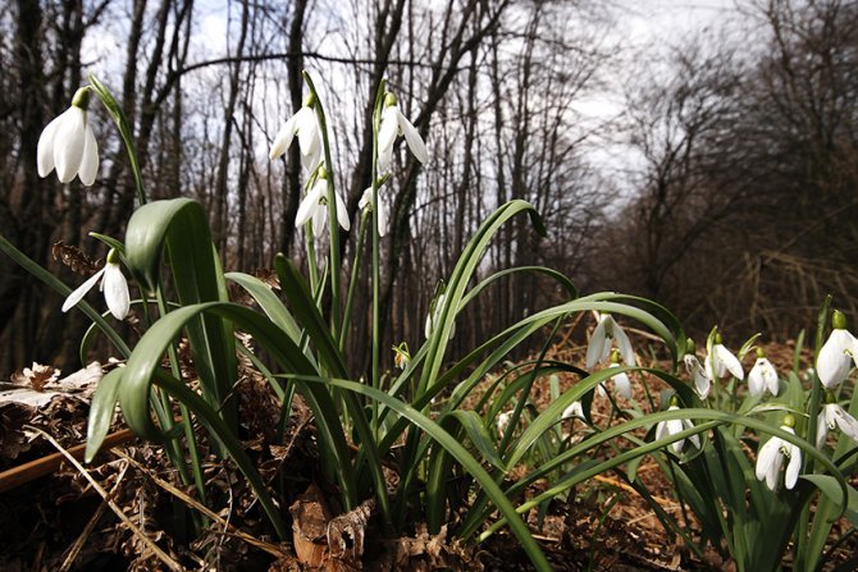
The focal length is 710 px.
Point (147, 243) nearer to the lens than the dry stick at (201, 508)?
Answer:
Yes.
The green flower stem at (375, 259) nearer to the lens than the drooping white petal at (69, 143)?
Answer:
No.
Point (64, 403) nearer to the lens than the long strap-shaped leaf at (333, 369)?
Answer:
No.
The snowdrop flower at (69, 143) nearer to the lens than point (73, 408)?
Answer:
Yes.
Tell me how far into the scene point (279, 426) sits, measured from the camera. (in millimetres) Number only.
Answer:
241
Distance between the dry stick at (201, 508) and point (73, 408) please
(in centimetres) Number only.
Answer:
8.0
